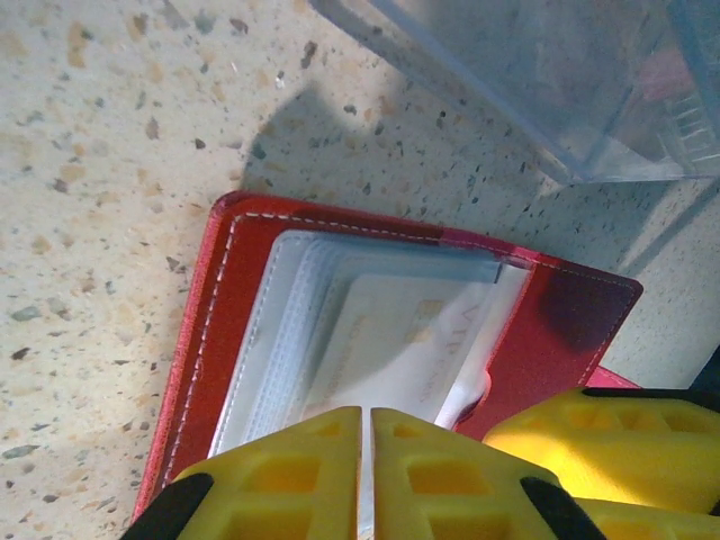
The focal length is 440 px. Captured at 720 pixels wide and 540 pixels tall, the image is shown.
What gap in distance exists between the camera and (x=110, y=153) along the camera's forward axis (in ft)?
0.201

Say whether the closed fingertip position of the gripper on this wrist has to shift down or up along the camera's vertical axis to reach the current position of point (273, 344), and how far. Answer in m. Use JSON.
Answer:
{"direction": "up", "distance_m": 0.020}

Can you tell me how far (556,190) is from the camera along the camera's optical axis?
137 mm

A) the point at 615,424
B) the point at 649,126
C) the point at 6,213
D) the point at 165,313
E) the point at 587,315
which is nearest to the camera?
the point at 6,213

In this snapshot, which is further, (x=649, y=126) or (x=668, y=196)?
(x=668, y=196)

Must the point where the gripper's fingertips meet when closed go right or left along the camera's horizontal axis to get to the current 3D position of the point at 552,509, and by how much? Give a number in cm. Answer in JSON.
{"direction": "right", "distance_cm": 2.3}

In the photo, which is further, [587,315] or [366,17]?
[587,315]

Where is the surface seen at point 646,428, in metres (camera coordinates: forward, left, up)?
(0.113, -0.075, -0.041)

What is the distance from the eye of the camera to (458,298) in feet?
0.356

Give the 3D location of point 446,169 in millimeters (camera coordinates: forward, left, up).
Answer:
(103, -20, 24)

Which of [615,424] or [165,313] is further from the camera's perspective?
[615,424]

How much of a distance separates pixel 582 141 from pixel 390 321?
84 millimetres

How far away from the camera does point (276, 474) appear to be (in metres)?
0.070

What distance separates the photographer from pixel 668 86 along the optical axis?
14.7 cm

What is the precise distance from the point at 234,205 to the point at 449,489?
0.057 metres

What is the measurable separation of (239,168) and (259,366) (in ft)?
0.122

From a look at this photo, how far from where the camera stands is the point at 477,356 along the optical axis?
5.27 inches

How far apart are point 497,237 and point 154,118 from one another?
9.8cm

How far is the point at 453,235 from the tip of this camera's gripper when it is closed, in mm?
51

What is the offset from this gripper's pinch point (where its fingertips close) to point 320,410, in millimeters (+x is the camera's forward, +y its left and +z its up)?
(3, 10, 3)

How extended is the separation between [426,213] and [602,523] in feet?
0.241

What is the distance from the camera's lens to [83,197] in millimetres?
62

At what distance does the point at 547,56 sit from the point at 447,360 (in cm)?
8.0

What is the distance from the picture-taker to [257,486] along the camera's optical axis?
66 mm

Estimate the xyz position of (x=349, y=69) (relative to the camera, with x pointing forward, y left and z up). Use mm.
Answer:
(77, 2, 35)

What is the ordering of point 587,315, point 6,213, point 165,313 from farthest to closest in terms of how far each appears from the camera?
point 587,315, point 165,313, point 6,213

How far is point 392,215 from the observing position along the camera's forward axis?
99 mm
